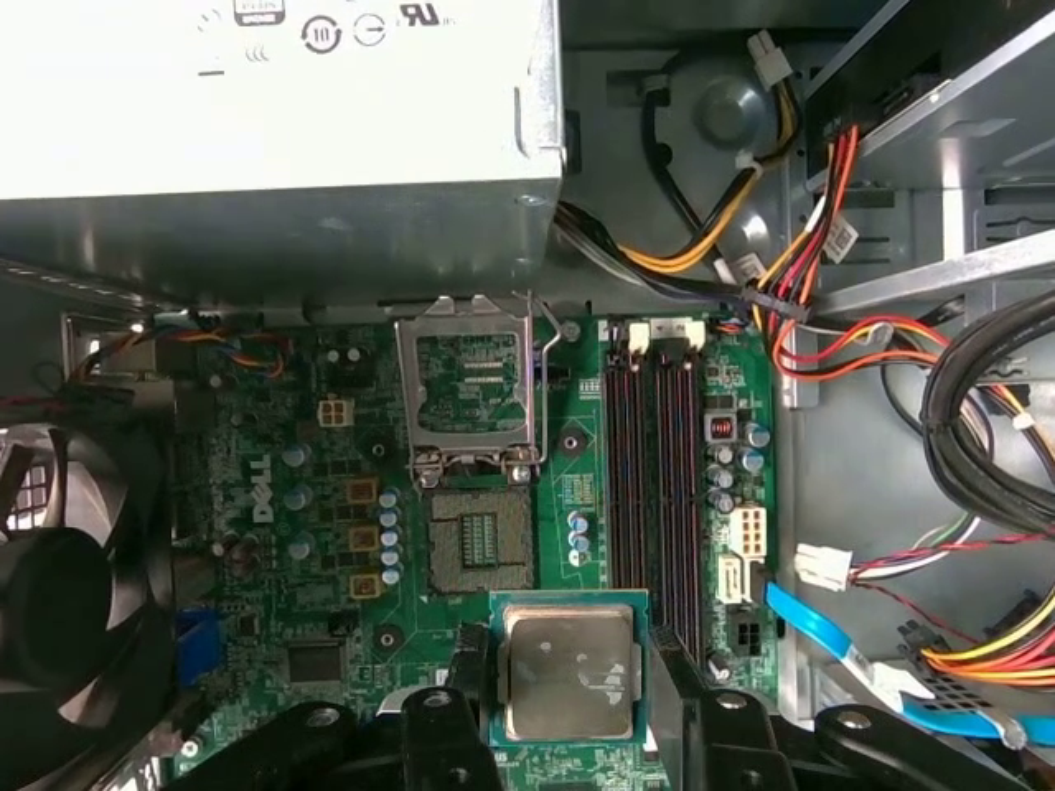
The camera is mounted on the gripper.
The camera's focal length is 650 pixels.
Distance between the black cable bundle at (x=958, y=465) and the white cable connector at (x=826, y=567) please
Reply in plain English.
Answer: They're about 62 millimeters apart.
